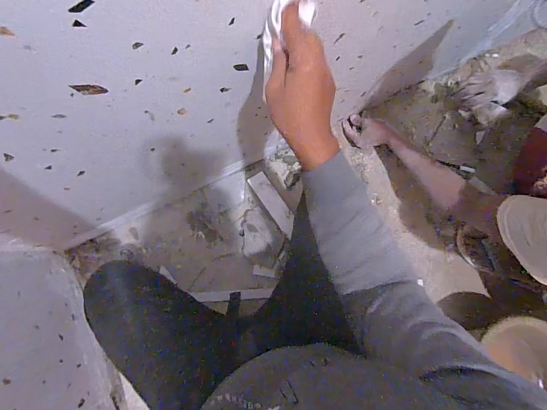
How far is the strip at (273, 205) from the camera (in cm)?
80.0
